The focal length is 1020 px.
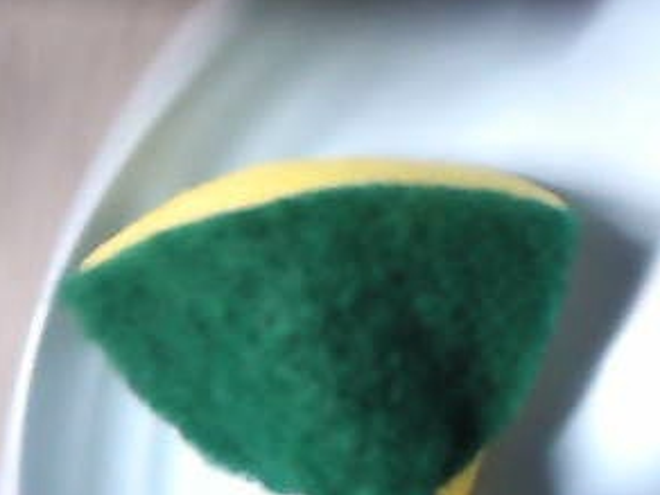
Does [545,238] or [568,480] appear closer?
[545,238]

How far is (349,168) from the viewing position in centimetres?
15.1

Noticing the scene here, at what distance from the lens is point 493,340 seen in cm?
12.8

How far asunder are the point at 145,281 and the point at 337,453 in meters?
0.033

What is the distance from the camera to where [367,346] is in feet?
0.392

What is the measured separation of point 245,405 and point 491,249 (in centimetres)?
3.6

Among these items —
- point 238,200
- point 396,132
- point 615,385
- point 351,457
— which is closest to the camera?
point 351,457

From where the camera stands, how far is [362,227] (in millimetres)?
122

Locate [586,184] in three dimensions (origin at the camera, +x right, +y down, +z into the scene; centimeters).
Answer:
(4.7, -1.2, 18.5)

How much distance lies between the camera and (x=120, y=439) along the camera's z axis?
0.217m

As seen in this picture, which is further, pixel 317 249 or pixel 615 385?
pixel 615 385

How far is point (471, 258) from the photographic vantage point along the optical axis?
0.414ft

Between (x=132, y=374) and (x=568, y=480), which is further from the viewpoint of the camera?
(x=568, y=480)

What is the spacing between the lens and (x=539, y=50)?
19.0 cm

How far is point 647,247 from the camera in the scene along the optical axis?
17.9 centimetres

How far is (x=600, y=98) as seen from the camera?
0.186 meters

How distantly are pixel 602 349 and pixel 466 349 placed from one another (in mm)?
63

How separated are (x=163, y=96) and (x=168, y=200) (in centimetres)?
2.0

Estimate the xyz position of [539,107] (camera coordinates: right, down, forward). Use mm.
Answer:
(39, -26, 190)

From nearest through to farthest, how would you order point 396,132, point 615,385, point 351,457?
1. point 351,457
2. point 615,385
3. point 396,132

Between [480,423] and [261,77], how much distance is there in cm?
10.2

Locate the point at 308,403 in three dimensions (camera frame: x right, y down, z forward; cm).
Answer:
(-0.3, 1.8, 12.0)
